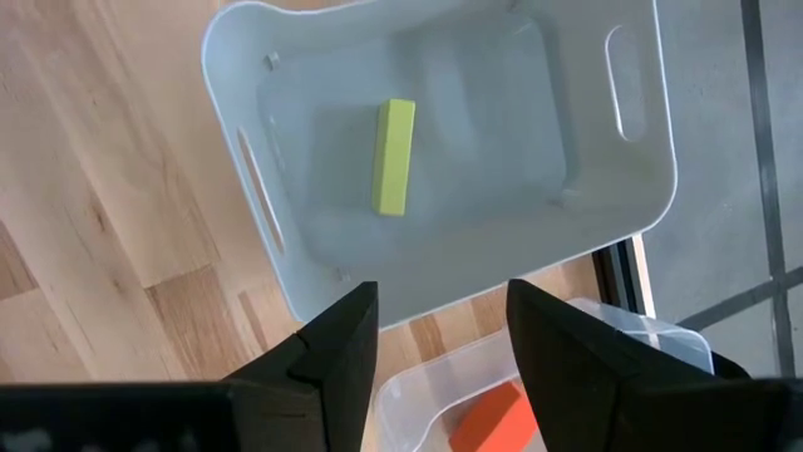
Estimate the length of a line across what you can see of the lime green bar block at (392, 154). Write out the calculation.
Physical size: about 6.2 cm
Endpoints: (386, 215), (398, 99)
Apparent size = sqrt((398 - 386)^2 + (215 - 99)^2) = 117 px
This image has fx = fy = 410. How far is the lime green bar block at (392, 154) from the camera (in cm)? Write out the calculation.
Depth = focal length * physical size / apparent size = 410 * 6.2 / 117 = 21.7 cm
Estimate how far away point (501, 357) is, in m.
0.292
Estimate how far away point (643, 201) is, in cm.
21.6
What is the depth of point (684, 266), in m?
1.433
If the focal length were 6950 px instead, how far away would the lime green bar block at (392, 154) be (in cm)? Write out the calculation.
Depth = focal length * physical size / apparent size = 6950 * 6.2 / 117 = 368.3 cm
